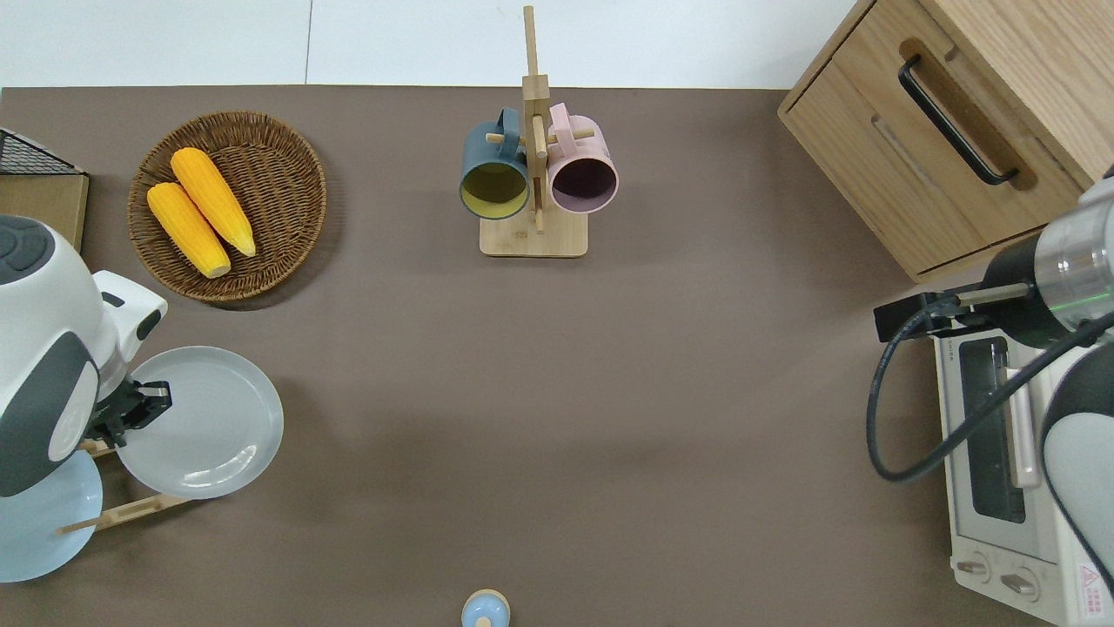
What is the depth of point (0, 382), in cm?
36.6
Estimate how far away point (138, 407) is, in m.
0.64
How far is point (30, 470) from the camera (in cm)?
38.1
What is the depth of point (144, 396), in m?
0.59
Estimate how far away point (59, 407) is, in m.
0.39
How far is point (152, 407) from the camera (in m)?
0.61
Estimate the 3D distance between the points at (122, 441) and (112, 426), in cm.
5.7
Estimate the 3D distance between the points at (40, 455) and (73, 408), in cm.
3.7
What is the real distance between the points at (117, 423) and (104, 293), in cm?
15.1
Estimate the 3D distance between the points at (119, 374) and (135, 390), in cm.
7.5
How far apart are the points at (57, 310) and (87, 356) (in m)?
0.04
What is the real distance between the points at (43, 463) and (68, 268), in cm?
12.8
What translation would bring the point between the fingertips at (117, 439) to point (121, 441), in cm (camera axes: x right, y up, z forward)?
1.4, 0.0, -1.3
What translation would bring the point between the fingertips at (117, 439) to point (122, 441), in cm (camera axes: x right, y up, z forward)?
1.6, 0.1, -1.5
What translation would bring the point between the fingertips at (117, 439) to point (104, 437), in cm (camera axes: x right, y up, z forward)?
1.6, 1.0, -4.0
